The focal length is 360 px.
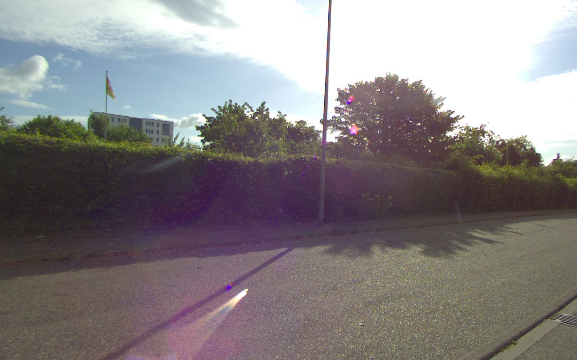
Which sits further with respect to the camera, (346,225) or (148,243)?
(346,225)

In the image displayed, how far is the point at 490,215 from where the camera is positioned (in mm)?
17295

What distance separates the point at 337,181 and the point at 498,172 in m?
14.1

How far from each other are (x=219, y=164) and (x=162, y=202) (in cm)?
168

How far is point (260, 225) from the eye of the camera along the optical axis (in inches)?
389

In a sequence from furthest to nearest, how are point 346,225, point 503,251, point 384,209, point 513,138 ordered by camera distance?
point 513,138 → point 384,209 → point 346,225 → point 503,251

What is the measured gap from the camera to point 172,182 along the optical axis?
340 inches

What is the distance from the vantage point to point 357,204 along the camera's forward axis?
13.0m

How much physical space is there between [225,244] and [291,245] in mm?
1462

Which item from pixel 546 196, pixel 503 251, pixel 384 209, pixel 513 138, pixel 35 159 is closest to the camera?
pixel 35 159

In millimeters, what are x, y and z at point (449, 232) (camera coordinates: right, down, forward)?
(5046, 1583, 11337)

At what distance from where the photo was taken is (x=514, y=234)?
1148 centimetres

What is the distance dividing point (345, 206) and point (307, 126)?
34.6m

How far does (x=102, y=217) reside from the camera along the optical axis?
7.76 metres

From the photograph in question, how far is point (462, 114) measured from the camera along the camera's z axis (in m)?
25.6

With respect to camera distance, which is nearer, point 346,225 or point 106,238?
point 106,238

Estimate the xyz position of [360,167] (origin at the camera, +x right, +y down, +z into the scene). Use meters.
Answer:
(2.60, -0.45, 13.16)

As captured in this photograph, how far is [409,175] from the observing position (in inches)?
583

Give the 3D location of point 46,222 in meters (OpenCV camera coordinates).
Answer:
(-4.70, 0.79, 7.04)

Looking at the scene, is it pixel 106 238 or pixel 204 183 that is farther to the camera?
pixel 204 183

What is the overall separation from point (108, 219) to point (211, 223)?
8.07 ft

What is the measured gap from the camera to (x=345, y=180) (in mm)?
12449

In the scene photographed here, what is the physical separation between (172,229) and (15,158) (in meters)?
3.30
